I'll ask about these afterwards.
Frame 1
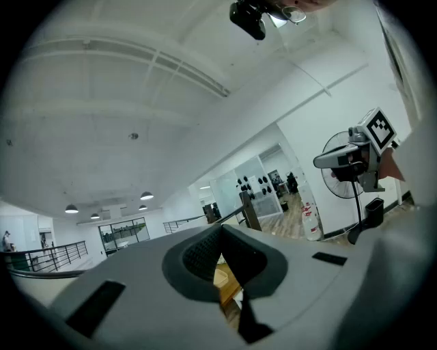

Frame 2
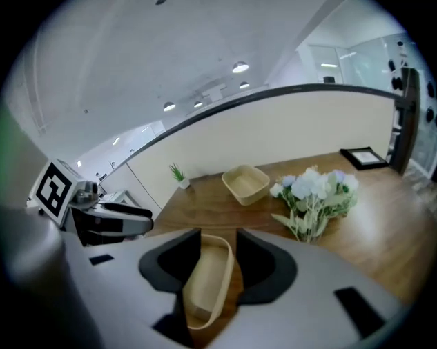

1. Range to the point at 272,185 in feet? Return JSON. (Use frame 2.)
{"result_ft": 1.0}
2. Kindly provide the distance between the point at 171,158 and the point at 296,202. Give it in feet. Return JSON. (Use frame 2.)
{"result_ft": 1.9}
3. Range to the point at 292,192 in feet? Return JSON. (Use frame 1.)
{"result_ft": 13.9}
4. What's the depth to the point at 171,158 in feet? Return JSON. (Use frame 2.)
{"result_ft": 1.8}
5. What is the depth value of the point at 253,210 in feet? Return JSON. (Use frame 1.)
{"result_ft": 6.7}
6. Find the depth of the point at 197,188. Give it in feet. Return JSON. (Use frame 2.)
{"result_ft": 1.5}
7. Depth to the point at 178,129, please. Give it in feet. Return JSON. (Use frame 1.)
{"result_ft": 9.2}
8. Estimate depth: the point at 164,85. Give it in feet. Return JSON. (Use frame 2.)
{"result_ft": 10.2}
